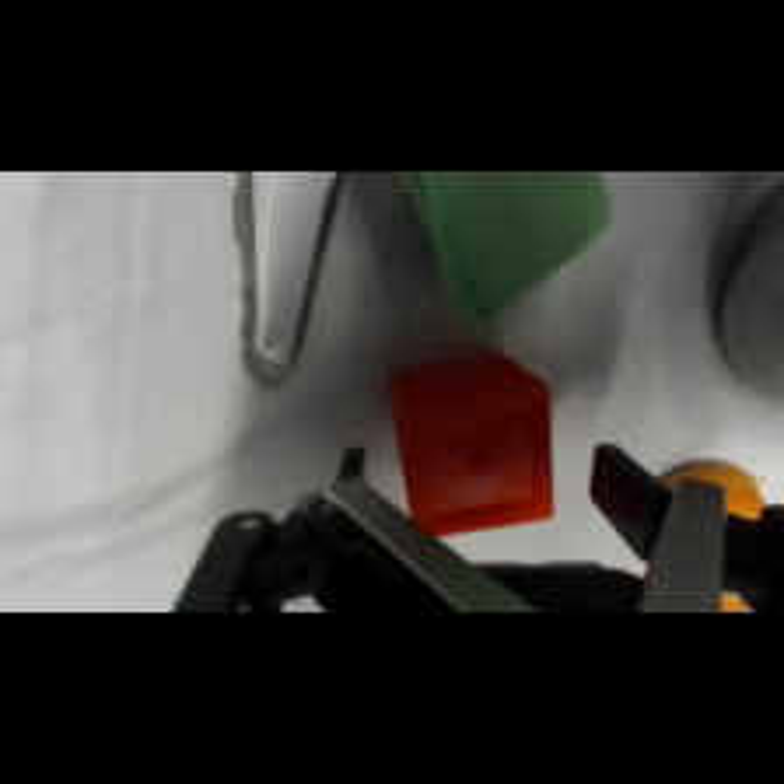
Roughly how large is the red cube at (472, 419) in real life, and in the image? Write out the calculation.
Actual span ≈ 7.2 cm
Endpoints: (464, 357), (488, 526)
Apparent span = √((488 - 464)² + (526 - 357)²) = 171 px
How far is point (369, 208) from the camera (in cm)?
17.3
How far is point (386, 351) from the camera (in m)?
0.192
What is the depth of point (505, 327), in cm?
19.2
